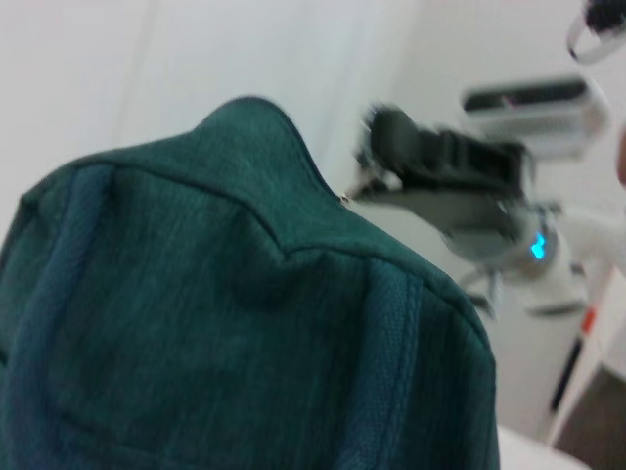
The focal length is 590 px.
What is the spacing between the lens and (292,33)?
2.755ft

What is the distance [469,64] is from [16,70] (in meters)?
1.237

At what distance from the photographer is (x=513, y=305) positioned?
1474 millimetres

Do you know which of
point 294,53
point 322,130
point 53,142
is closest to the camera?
point 53,142

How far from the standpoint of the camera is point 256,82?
0.789m

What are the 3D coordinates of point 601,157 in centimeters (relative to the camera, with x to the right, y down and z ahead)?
(69.9, -19.2, 142.9)

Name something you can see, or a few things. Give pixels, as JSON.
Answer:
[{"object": "dark teal fabric bag", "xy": [215, 313]}]

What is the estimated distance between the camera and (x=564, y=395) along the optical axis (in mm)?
1438

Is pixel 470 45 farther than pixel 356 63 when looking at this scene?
Yes

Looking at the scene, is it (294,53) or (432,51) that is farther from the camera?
(432,51)

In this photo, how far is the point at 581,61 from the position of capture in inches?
54.43

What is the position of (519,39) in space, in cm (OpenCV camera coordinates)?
(51.2, -47.7, 144.6)

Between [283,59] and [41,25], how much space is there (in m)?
0.438

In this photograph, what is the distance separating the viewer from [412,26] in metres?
1.473

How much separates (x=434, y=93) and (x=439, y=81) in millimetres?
30

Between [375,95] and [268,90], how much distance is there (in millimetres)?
592

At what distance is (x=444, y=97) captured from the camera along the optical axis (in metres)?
1.486

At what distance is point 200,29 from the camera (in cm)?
63.1
